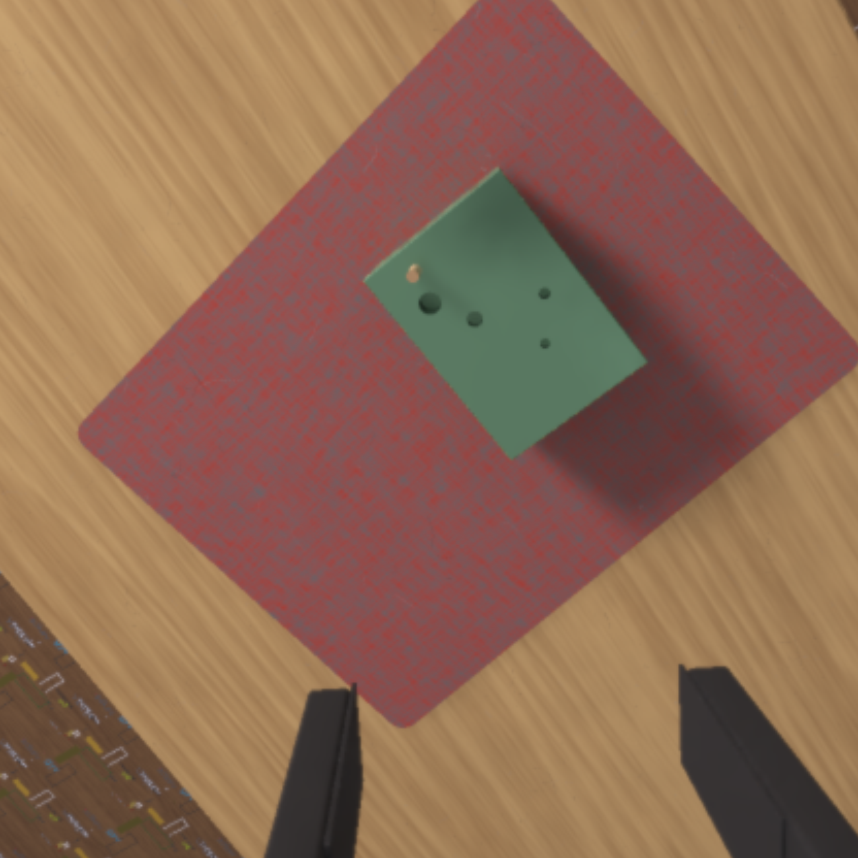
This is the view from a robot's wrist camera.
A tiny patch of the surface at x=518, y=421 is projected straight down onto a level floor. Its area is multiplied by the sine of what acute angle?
90°
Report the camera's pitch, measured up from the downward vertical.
19°
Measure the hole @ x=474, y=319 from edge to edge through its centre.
0.7 centimetres
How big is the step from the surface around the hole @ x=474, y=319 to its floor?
0.7 centimetres
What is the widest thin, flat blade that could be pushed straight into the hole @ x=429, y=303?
1.0 centimetres
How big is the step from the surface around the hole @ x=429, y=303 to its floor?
1.4 centimetres
